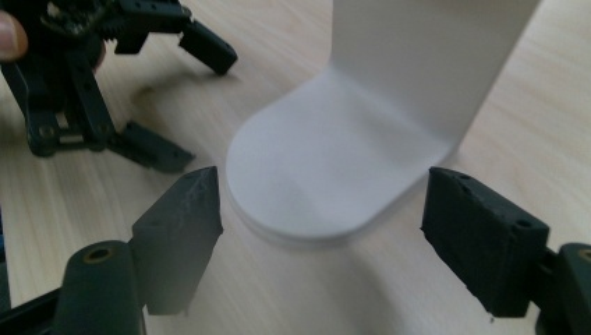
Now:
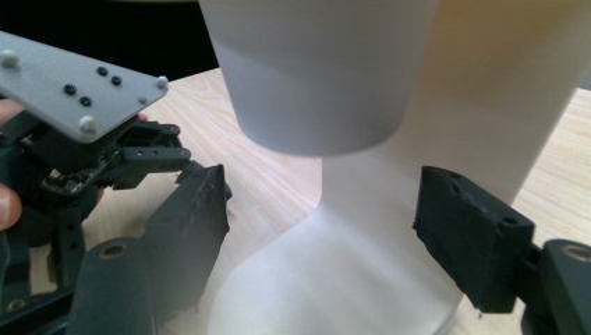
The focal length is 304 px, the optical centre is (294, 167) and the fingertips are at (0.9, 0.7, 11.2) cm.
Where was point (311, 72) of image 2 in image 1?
out of view
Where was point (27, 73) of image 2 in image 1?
out of view
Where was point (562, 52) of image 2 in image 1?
out of view
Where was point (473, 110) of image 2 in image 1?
out of view
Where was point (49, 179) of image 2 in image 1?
[47, 16]
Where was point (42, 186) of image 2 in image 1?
[42, 23]
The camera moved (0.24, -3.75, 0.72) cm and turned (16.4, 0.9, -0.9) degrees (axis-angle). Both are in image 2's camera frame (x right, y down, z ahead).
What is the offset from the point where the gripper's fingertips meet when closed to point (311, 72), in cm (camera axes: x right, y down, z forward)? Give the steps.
Match in image 1: out of view, so can't triangulate
Estimated depth ≈ 8.6 cm
Right of the camera = (x - centre x) × depth / focal length = (311 - 294) × 8.6 / 304 = 0.5 cm
Down from the camera = (y - centre y) × depth / focal length = (72 - 167) × 8.6 / 304 = -2.7 cm
From the fingertips = (right, down, depth) - fingertips = (0.5, -2.7, 8.6) - (0.9, 0.7, 11.2) = (-0.4, -3.4, -2.6) cm
Would closing now pinch that exact spot? no
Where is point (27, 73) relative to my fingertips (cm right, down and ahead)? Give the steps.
Match in image 1: out of view, so can't triangulate
Estimated depth ≈ 12.8 cm
Right of the camera ≈ -11.4 cm
Down from the camera ≈ -4.0 cm
From the fingertips = (right, down, depth) - fingertips = (-11.4, -4.0, 12.8) - (0.9, 0.7, 11.2) = (-12.3, -4.7, 1.6) cm
Would closing now pinch that exact spot? no
